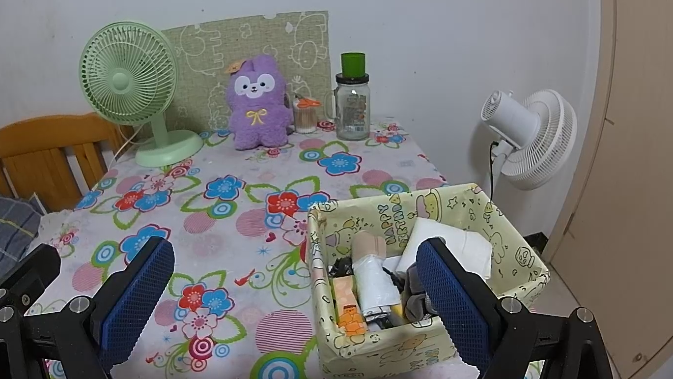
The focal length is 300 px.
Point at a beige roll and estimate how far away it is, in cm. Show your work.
Location: (368, 244)
Endpoints: (351, 247), (385, 243)
Span in pixels = sqrt((385 - 351)^2 + (247 - 243)^2) = 34 px
Actual span: about 3.3 cm
Distance = focal length * actual span / span in pixels = 300 * 3.3 / 34 = 29.1 cm
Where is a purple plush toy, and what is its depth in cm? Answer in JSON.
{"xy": [258, 106], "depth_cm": 64.2}
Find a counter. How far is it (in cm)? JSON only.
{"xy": [248, 374], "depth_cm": 22.6}
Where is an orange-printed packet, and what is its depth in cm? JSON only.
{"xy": [351, 312], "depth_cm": 21.8}
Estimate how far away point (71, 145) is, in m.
0.752
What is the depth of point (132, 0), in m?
0.625
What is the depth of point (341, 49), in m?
0.711
